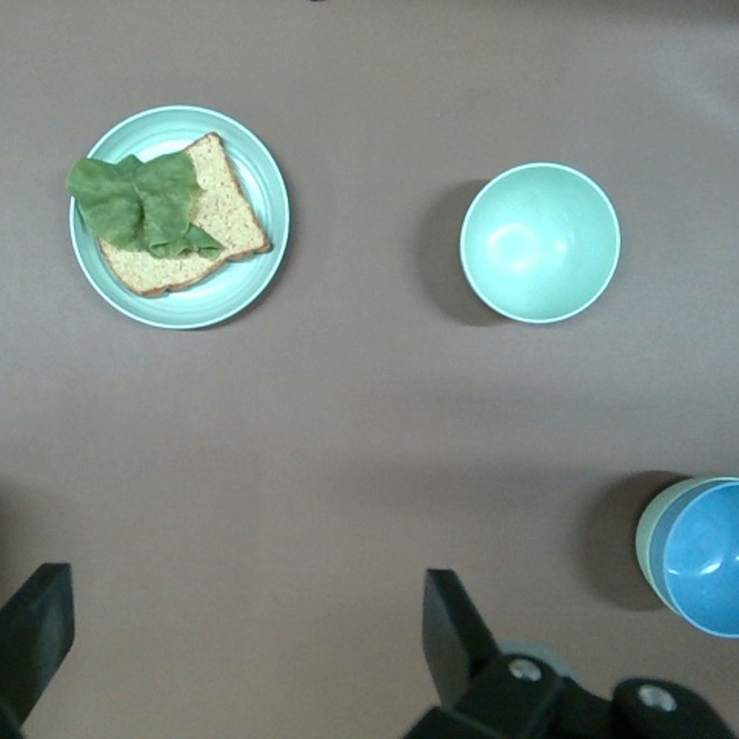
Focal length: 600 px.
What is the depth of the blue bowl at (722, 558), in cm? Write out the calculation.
Actual span: about 13.5 cm
Edges: (705, 479), (705, 631)
Apparent span = 631 - 479 = 152 px
Distance from the camera = focal length * actual span / apparent span = 600 * 13.5 / 152 = 53.3 cm
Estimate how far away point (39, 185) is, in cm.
56.4
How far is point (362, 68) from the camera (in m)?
0.552
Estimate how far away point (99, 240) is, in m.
0.543
